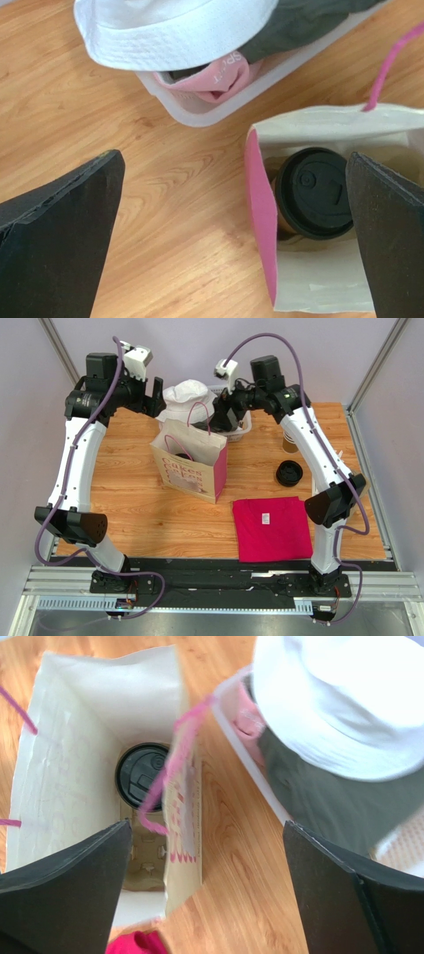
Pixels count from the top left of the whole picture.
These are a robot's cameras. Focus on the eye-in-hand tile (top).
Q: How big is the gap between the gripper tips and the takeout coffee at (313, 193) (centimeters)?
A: 24.6
